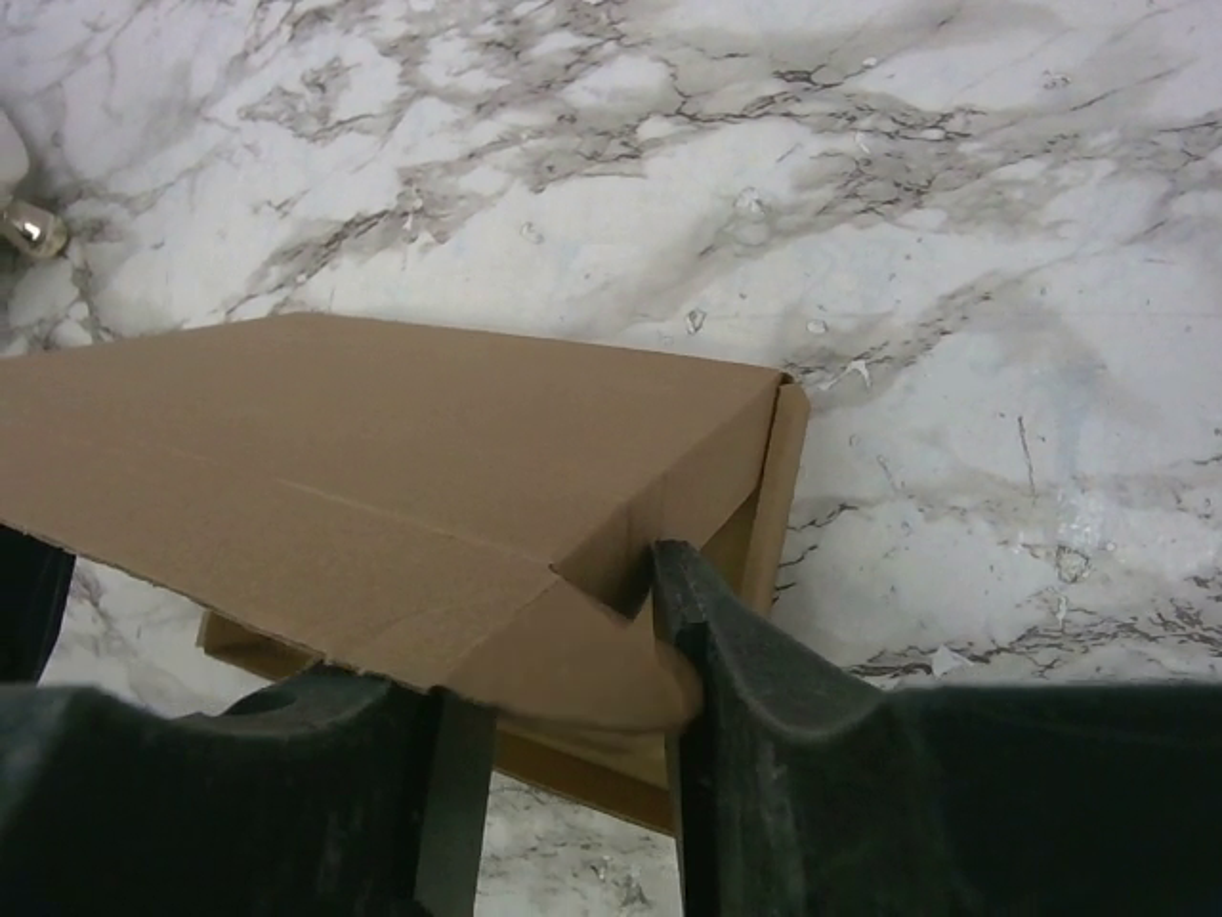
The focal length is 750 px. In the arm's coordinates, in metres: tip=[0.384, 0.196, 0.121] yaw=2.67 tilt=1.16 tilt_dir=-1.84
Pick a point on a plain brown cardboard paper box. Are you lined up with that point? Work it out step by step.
Plain brown cardboard paper box: pixel (426, 507)
Going straight down, the gripper lands at: (580, 554)
Offset right in the image ~ -0.011 m
Offset up in the image ~ 0.004 m
Image right, in the arm's axes = (cos(yaw), sin(yaw)) = (cos(2.67), sin(2.67)) = (-0.891, 0.454)
Image up, in the arm's axes = (-sin(yaw), cos(yaw)) = (-0.454, -0.891)
Move = offset right * image right + offset up * image up = -0.011 * (-0.891, 0.454) + 0.004 * (-0.454, -0.891) = (0.008, -0.009) m
Goal = tip + move = (0.384, 0.196) + (0.008, -0.009) = (0.392, 0.187) m
Distance to move = sqrt(0.008**2 + (-0.009)**2) = 0.012 m
Lined up (within 0.02 m)? 0.012 < 0.02, so yes
